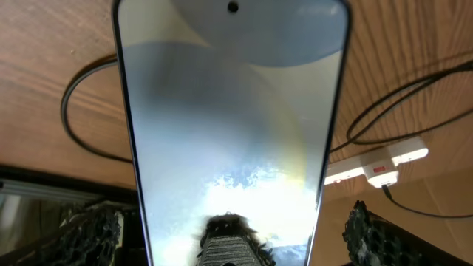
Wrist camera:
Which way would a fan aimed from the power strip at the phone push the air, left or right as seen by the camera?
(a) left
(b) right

(a)

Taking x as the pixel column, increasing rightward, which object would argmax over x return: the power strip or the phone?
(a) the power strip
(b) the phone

(a)

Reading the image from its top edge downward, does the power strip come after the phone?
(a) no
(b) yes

(b)

